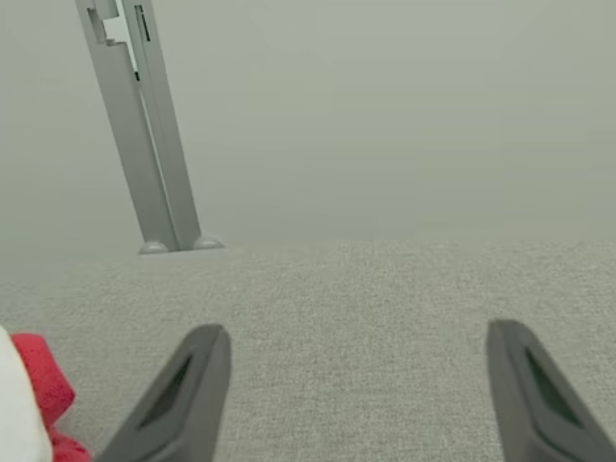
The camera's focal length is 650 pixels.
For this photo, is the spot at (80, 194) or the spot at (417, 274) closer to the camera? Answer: The spot at (417, 274)
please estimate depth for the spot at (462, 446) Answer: 252 millimeters
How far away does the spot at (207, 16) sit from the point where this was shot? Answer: 688 millimeters
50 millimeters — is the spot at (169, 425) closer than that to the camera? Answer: Nope
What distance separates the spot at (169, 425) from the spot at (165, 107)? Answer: 679 millimeters
